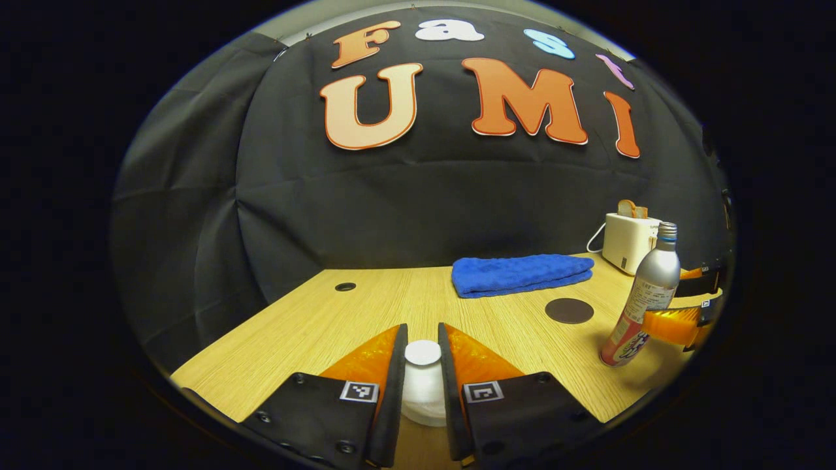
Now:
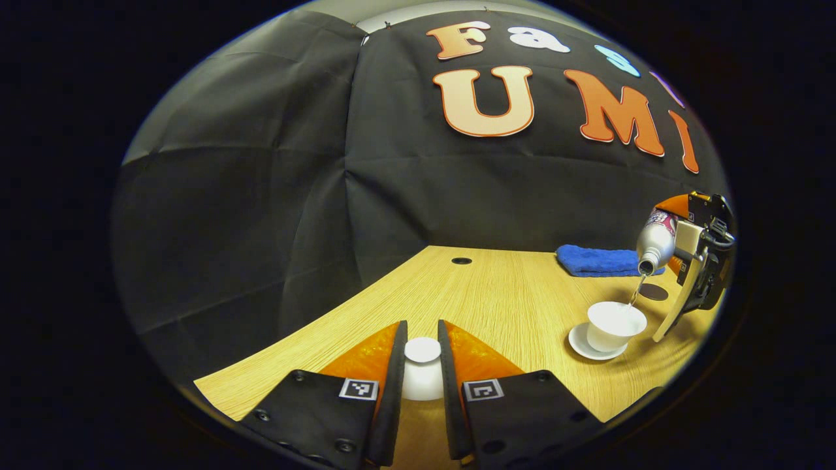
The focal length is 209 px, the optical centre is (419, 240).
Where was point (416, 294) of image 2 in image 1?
[282, 328]
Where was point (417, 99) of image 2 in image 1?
[304, 115]
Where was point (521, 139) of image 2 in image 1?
[403, 146]
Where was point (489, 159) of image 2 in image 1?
[366, 173]
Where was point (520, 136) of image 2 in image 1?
[402, 143]
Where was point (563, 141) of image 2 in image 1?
[452, 141]
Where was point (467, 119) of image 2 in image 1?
[347, 132]
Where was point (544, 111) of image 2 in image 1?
[429, 110]
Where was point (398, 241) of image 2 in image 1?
[293, 268]
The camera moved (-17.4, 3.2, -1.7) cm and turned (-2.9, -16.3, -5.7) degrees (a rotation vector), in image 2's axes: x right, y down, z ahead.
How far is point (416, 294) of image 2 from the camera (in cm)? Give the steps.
Match in image 1: (282, 328)
Lens distortion: too large to triangulate
Estimated depth ≈ 38.7 cm
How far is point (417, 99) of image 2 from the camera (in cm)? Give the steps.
Match in image 1: (304, 115)
Lens distortion: too large to triangulate
Estimated depth ≈ 53.1 cm
